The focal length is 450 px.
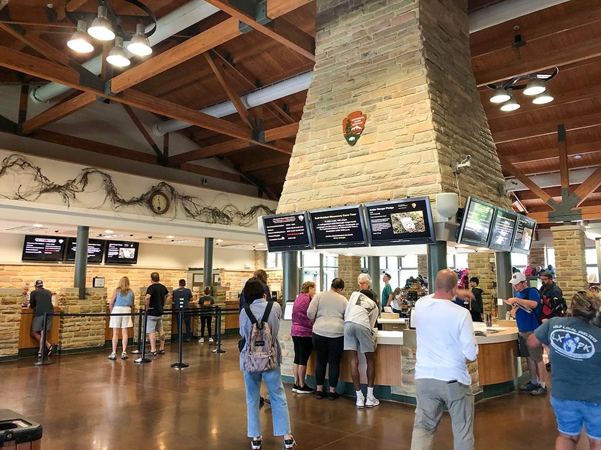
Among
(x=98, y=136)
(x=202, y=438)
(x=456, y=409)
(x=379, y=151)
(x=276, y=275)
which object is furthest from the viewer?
(x=276, y=275)

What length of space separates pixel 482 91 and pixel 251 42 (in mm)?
4848

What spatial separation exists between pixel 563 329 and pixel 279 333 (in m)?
4.23

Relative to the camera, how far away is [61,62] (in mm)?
7602

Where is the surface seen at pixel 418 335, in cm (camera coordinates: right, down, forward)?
(82, 77, 317)

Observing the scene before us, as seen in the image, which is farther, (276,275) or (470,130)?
(276,275)

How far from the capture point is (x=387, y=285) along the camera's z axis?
10.8m

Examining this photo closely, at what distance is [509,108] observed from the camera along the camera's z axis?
748 cm

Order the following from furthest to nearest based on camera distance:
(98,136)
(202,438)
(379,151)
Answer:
(98,136) > (379,151) > (202,438)

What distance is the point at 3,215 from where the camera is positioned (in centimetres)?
893

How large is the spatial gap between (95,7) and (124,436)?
6883 millimetres

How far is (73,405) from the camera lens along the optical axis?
5320mm

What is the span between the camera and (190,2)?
7.27 meters

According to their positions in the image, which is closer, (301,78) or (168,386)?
(168,386)

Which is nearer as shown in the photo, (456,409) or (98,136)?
(456,409)

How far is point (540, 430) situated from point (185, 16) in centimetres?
730

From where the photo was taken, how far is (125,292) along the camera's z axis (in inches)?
353

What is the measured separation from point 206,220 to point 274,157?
302 cm

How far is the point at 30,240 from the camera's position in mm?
12445

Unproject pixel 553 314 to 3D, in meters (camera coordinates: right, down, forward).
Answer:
(3.27, 1.17, 5.88)

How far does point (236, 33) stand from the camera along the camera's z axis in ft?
19.8

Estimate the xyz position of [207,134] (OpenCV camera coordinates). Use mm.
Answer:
(-2719, -2650, 13273)

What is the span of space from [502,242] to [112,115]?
397 inches
